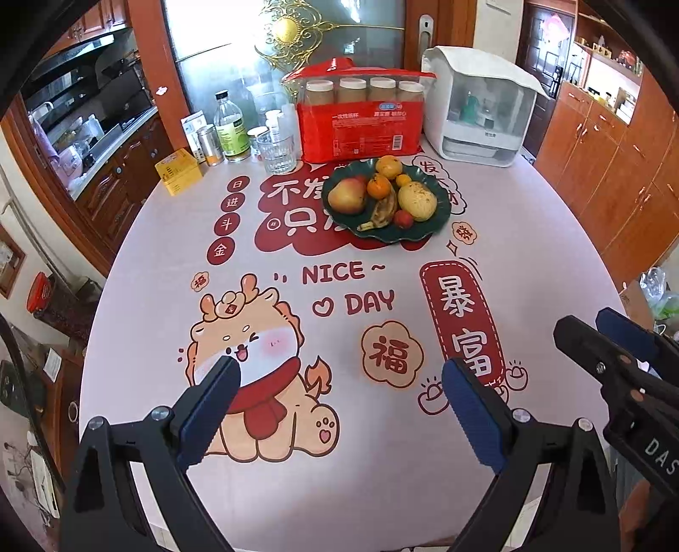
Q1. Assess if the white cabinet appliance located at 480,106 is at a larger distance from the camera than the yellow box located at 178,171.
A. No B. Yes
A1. A

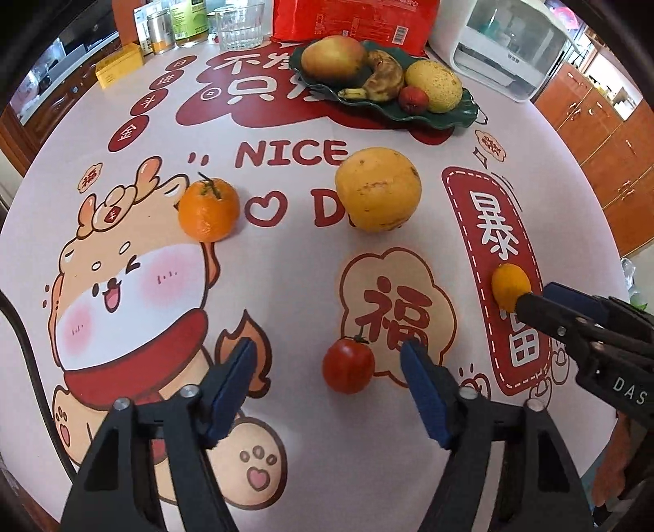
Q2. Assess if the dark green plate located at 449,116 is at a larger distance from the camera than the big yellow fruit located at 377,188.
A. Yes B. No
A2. A

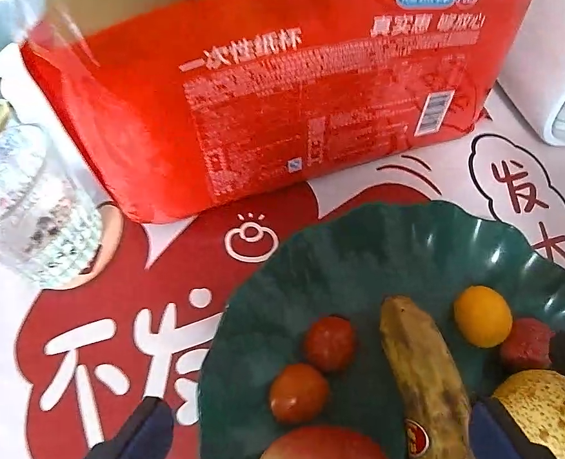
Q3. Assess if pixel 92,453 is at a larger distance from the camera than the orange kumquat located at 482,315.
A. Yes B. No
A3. B

